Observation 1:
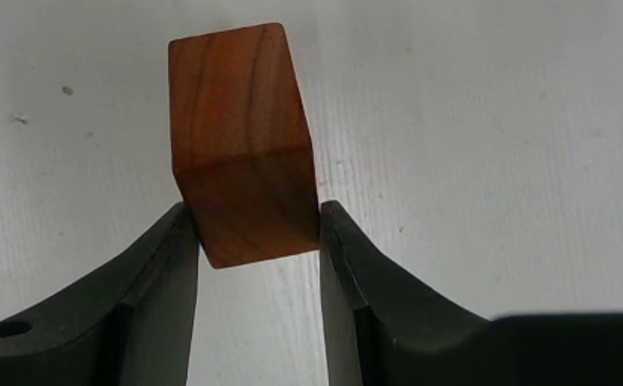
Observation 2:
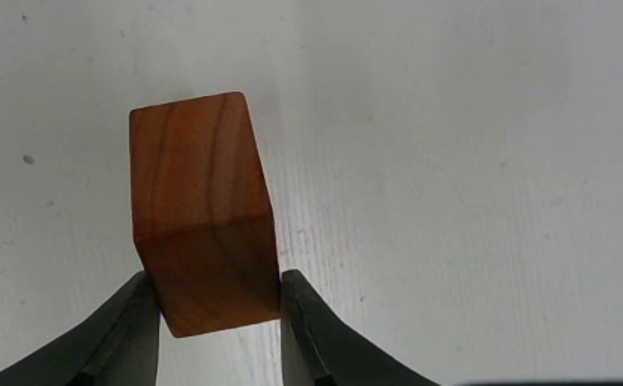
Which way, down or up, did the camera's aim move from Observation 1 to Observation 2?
up
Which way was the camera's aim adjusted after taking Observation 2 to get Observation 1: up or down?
down
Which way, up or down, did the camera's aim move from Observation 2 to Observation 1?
down
